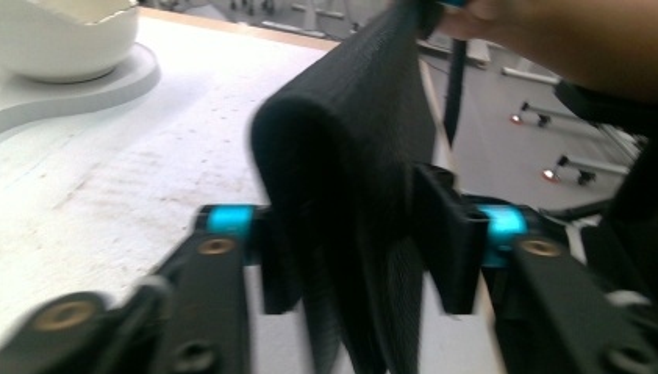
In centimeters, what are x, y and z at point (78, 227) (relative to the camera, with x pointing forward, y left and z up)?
(19.7, 14.7, -2.4)

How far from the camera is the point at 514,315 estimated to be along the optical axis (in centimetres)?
6.8

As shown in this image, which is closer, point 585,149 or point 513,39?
point 513,39

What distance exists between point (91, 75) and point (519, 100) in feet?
7.139

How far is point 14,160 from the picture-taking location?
0.232 m

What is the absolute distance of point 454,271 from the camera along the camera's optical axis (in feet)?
0.269

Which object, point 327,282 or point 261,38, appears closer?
point 327,282

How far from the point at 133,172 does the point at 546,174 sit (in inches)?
60.49

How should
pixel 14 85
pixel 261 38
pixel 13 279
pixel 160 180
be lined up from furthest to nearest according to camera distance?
pixel 261 38 > pixel 14 85 > pixel 160 180 > pixel 13 279

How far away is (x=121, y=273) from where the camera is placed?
0.587ft

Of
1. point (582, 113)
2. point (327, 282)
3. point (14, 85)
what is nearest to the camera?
point (327, 282)

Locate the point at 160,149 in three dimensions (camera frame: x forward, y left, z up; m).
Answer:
(0.264, 0.132, 0.029)

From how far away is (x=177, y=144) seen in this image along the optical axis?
27.2 centimetres

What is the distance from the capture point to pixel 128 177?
23.5 cm

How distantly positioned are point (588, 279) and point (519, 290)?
12 millimetres

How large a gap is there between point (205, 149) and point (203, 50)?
222mm

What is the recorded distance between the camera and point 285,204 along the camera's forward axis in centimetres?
8.1

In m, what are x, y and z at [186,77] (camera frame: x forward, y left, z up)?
(0.368, 0.155, 0.119)

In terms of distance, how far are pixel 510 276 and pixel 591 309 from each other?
0.016 m

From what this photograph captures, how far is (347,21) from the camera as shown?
2650mm

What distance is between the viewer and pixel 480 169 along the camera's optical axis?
4.409ft

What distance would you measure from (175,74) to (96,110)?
102 mm

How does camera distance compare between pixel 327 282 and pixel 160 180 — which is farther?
pixel 160 180
